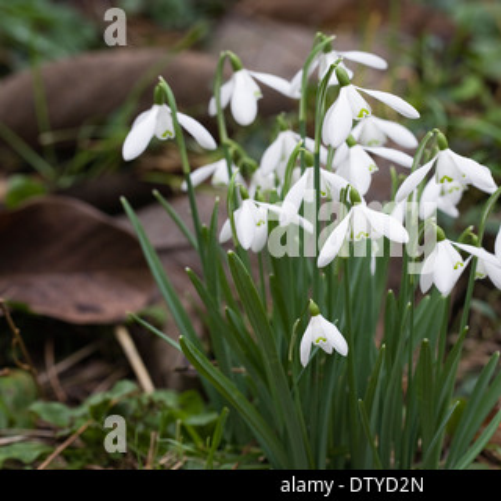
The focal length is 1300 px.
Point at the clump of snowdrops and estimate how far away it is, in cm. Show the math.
Location: (335, 273)
Edges: (232, 54), (410, 467)
Span in pixels = sqrt((410 - 232)^2 + (467 - 54)^2) = 450 px
Real span ≈ 15.2 cm
Distance from the camera = focal length * real span / span in pixels = 1300 * 15.2 / 450 = 43.9 cm
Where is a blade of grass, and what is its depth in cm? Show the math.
Location: (162, 277)
Edges: (122, 198), (196, 345)
Span in pixels = sqrt((196 - 122)^2 + (345 - 198)^2) = 165 px
Real span ≈ 5.9 cm
Distance from the camera = focal length * real span / span in pixels = 1300 * 5.9 / 165 = 46.5 cm
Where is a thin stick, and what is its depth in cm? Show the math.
Location: (133, 359)
Edges: (118, 326), (151, 392)
Span in pixels = sqrt((151 - 118)^2 + (392 - 326)^2) = 74 px
Real span ≈ 3.1 cm
Distance from the camera = focal length * real span / span in pixels = 1300 * 3.1 / 74 = 54.5 cm
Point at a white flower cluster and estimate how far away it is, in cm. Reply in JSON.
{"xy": [348, 179], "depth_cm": 41.5}
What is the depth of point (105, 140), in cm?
69.7
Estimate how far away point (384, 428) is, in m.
0.446
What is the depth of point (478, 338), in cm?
62.0
